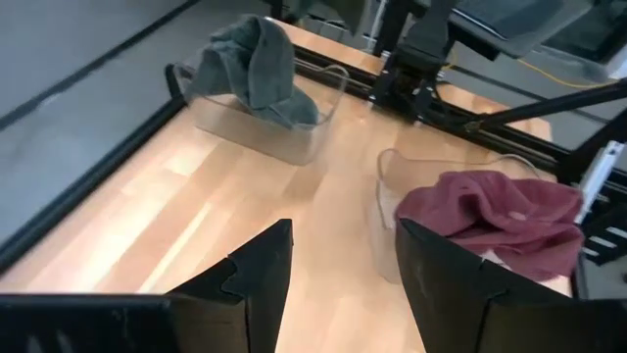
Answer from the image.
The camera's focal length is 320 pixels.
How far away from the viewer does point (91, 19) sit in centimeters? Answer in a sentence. The camera is 220.7 cm from point (91, 19).
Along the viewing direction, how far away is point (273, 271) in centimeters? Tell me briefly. Estimated at 7.7 cm.
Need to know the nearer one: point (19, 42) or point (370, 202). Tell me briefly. Point (370, 202), it seems.
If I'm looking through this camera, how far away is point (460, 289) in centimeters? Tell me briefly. Somewhere near 6.7 cm.
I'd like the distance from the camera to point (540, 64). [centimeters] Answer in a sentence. Its depth is about 272.4 cm.
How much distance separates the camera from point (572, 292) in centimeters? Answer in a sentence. That's 49.4 cm.
